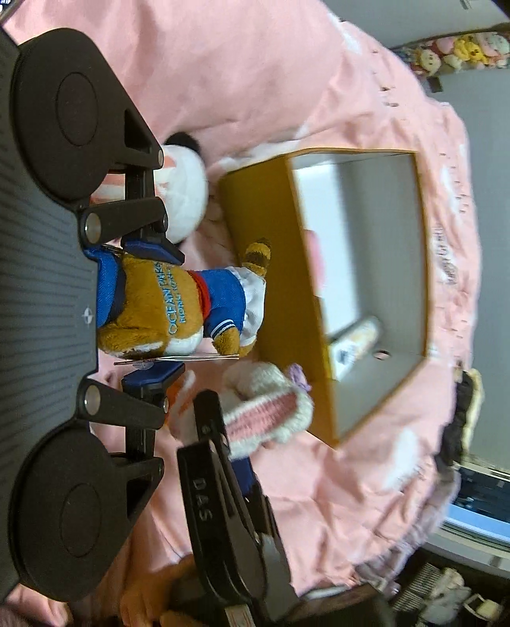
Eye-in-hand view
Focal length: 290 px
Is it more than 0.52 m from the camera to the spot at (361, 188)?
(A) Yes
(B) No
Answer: (B) No
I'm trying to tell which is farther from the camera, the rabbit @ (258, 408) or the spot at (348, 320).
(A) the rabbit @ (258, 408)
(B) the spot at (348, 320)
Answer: (B) the spot at (348, 320)
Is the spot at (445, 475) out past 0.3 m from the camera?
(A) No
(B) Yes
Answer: (B) Yes
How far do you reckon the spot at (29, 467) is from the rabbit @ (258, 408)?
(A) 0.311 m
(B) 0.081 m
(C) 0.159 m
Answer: (C) 0.159 m
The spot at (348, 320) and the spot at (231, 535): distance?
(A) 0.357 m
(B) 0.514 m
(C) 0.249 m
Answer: (A) 0.357 m
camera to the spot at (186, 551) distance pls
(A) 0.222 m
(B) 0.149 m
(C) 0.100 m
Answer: (A) 0.222 m
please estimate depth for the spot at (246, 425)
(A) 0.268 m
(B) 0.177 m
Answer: (B) 0.177 m
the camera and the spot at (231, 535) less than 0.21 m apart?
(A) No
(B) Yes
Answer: (B) Yes
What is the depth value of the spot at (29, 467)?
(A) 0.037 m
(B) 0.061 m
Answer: (A) 0.037 m
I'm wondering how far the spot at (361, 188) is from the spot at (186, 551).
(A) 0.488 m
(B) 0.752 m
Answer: (A) 0.488 m
